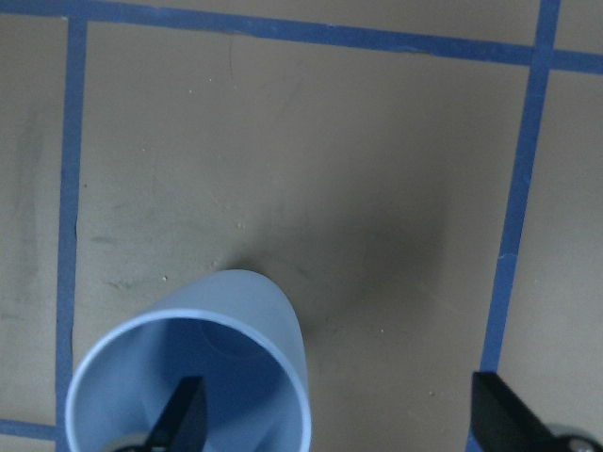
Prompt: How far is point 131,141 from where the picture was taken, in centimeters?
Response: Roughly 22.8 cm

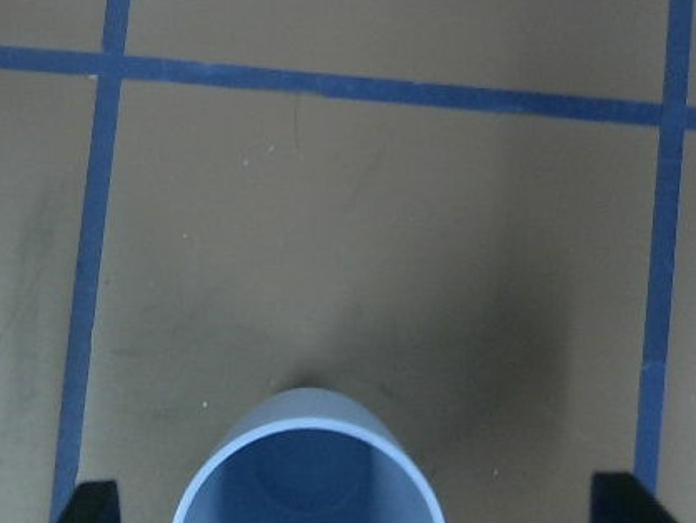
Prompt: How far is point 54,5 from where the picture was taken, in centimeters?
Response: Roughly 31.2 cm

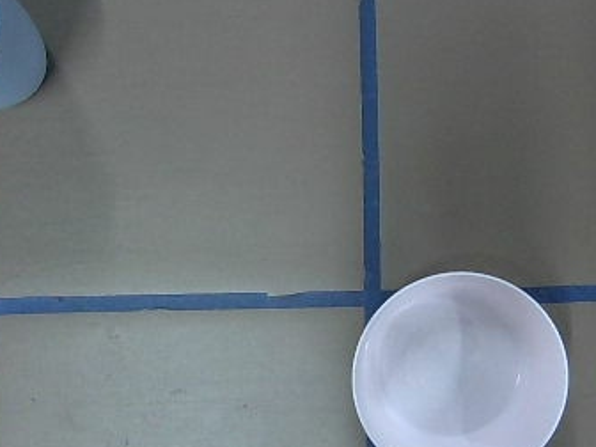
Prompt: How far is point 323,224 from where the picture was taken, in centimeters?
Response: Roughly 49.7 cm

